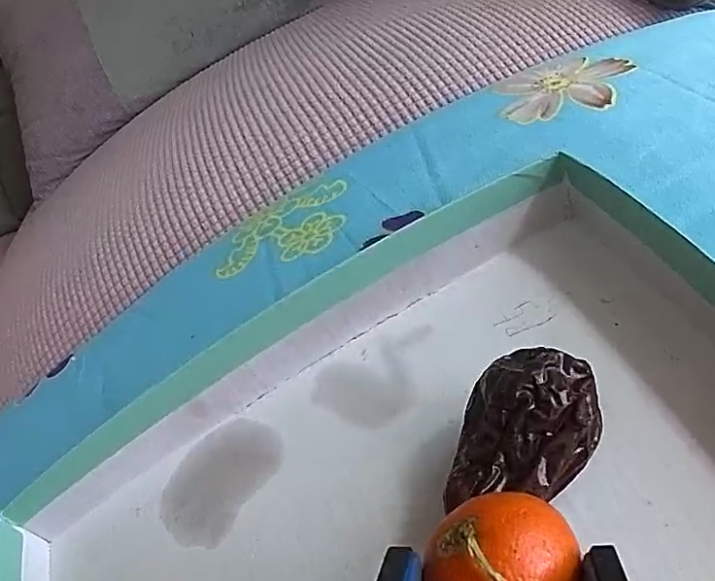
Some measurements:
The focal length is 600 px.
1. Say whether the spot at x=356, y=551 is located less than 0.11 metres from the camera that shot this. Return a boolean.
false
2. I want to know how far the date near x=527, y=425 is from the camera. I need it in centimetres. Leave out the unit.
13.7
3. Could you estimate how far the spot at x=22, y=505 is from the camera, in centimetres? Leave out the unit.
22.9
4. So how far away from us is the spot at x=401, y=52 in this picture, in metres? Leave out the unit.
0.429
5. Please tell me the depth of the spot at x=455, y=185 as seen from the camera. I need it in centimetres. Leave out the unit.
27.8
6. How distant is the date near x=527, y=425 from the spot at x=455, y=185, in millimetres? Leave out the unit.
164
